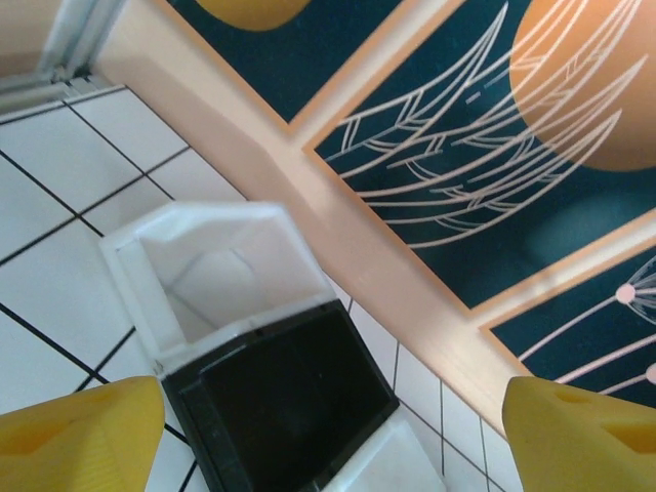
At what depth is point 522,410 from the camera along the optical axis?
86 mm

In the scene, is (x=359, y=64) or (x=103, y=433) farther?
(x=359, y=64)

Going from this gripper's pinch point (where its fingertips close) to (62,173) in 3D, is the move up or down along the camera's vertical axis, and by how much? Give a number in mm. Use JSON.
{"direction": "up", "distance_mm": 101}

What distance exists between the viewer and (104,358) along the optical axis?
0.979ft

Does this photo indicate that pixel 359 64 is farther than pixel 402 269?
No

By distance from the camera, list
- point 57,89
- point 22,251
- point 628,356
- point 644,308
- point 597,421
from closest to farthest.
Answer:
point 597,421, point 22,251, point 57,89, point 644,308, point 628,356

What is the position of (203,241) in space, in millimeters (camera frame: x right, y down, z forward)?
(-126, -7, 418)

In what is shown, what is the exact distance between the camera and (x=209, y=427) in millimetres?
287

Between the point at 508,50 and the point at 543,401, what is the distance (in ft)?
1.365

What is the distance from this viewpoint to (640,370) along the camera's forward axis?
55.7 centimetres

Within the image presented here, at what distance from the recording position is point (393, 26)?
408 millimetres

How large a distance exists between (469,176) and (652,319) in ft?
1.011

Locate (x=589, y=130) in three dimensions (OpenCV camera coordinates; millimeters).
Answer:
(275, -123, 419)

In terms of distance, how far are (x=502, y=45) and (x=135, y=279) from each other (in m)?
0.402

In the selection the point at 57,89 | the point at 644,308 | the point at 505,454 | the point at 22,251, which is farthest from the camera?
the point at 505,454

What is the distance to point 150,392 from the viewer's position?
0.088 meters

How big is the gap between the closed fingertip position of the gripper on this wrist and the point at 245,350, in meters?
0.219

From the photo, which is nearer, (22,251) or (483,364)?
(22,251)

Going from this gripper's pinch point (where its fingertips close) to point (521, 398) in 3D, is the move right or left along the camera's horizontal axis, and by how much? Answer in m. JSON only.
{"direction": "right", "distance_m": 0.040}

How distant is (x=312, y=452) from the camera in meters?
0.332

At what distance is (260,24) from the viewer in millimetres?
434

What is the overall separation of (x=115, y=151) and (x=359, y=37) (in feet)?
0.922

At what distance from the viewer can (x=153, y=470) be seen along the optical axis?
0.917ft

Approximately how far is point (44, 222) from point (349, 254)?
1.144ft

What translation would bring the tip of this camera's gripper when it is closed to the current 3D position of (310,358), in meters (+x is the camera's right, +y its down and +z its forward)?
(-0.017, 0.073, 0.302)

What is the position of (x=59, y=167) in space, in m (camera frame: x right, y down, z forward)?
(-0.240, -0.073, 0.362)

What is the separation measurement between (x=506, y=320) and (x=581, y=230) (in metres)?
0.157
